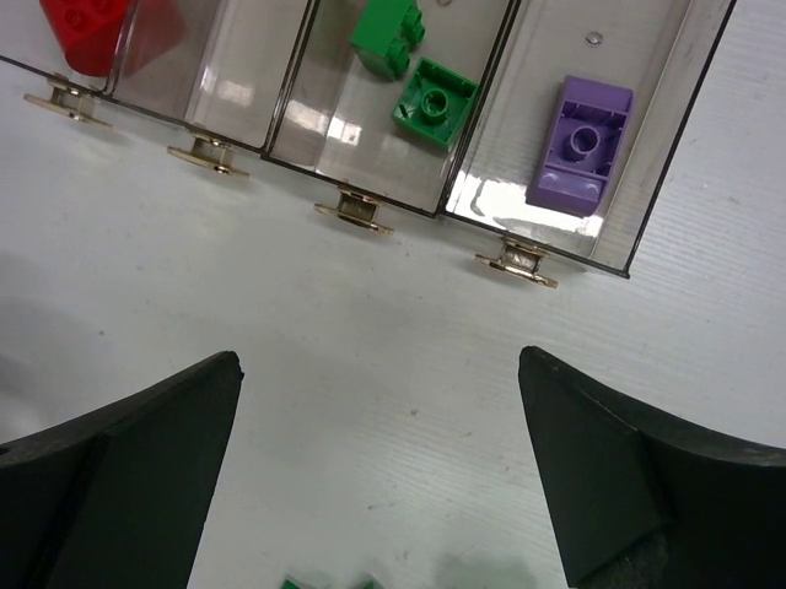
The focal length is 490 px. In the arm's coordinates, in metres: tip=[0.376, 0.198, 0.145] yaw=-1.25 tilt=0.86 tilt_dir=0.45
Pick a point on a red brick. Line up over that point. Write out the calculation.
Red brick: at (86, 31)
Spot straight below the gripper: (416, 327)
Offset right in the image ≈ -0.158 m
Offset up in the image ≈ 0.150 m
Image right, in the arm's axes = (cos(yaw), sin(yaw)) = (cos(-1.25), sin(-1.25)) = (0.315, -0.949)
Image up, in the arm's axes = (-sin(yaw), cos(yaw)) = (0.949, 0.315)
Move = offset right × image right + offset up × image up = -0.158 × (0.315, -0.949) + 0.150 × (0.949, 0.315) = (0.093, 0.197) m
New position = tip + move = (0.376, 0.198) + (0.093, 0.197) = (0.469, 0.395) m
Length of the move = √(0.093² + 0.197²) = 0.218 m
Lined up before moving (within 0.02 m)? 0.218 ≥ 0.02, so no
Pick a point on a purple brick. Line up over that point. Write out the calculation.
Purple brick: at (580, 141)
Spot straight below the gripper: (416, 327)
Offset right in the image ≈ 0.081 m
Offset up in the image ≈ 0.092 m
Image right, in the arm's axes = (cos(yaw), sin(yaw)) = (cos(-1.25), sin(-1.25)) = (0.315, -0.949)
Image up, in the arm's axes = (-sin(yaw), cos(yaw)) = (0.949, 0.315)
Move = offset right × image right + offset up × image up = 0.081 × (0.315, -0.949) + 0.092 × (0.949, 0.315) = (0.113, -0.048) m
New position = tip + move = (0.376, 0.198) + (0.113, -0.048) = (0.489, 0.150) m
Length of the move = √(0.113² + (-0.048)²) = 0.123 m
Lined up before moving (within 0.02 m)? 0.123 ≥ 0.02, so no
